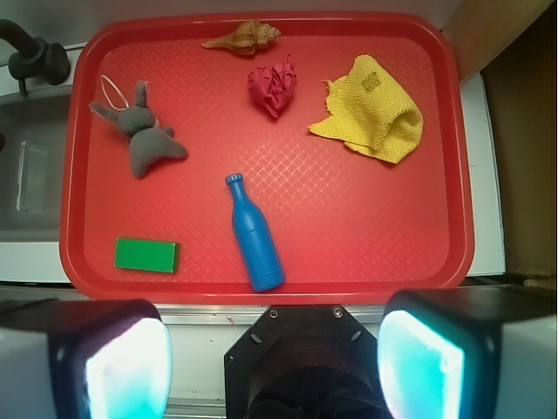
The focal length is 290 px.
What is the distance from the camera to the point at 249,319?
284 millimetres

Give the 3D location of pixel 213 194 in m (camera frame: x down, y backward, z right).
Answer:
(-0.020, -0.295, -0.053)

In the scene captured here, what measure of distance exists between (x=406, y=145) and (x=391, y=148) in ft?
0.051

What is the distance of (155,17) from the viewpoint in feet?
0.996

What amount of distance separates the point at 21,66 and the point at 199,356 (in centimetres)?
37.5

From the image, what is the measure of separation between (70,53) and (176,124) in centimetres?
17.8

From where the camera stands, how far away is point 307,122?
0.295 metres

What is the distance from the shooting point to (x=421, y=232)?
28.3 cm

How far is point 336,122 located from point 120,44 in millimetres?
259

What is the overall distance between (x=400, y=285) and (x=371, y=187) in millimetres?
99

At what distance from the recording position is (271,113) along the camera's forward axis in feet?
0.953

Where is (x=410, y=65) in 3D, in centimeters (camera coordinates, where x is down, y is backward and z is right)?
(-15.9, -29.7, 15.6)

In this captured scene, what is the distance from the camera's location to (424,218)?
0.932ft

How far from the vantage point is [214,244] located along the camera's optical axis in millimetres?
291

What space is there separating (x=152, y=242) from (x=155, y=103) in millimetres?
149

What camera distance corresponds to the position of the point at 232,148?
297 mm

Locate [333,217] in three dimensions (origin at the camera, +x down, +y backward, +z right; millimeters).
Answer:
(4, -286, 68)

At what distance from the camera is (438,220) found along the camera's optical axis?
284 mm
